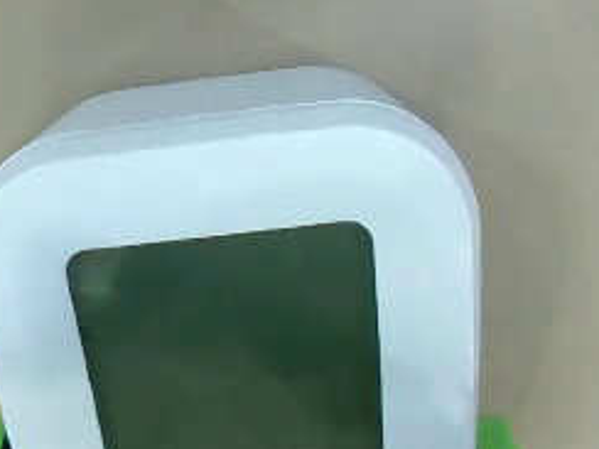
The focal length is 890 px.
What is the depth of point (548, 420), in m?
0.145
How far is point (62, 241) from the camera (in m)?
0.103
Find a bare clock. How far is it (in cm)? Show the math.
Position in the image: (224, 413)
Endpoints: (3, 409), (475, 409)
Size in the image = 475 - 3 = 472 px
Real size ≈ 5.9 cm
Distance = focal length * real size / size in the image = 890 * 5.9 / 472 = 11.1 cm
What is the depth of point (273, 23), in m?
0.130
